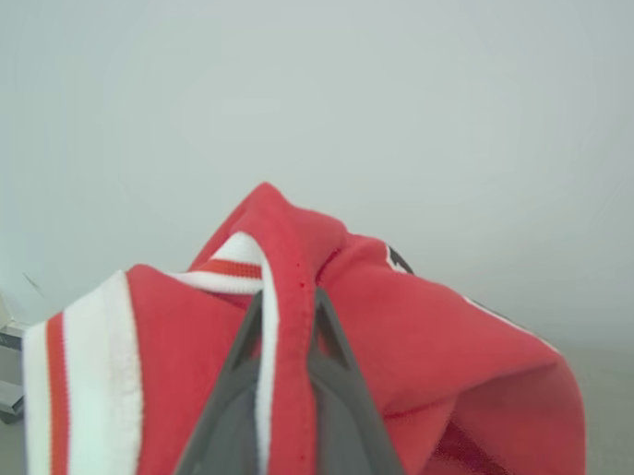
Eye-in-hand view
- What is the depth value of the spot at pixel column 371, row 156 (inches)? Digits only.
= 18.4
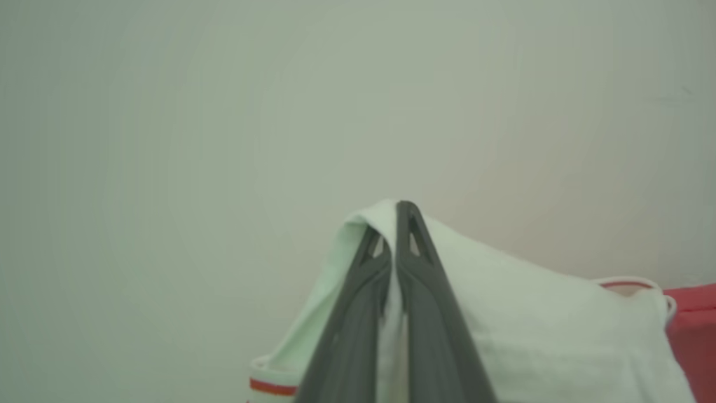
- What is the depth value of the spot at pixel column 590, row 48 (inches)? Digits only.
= 11.7
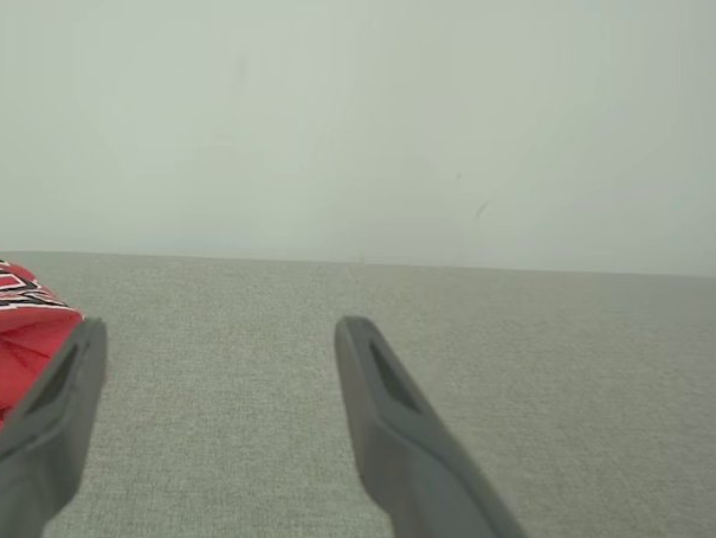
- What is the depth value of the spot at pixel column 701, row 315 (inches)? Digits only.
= 19.0
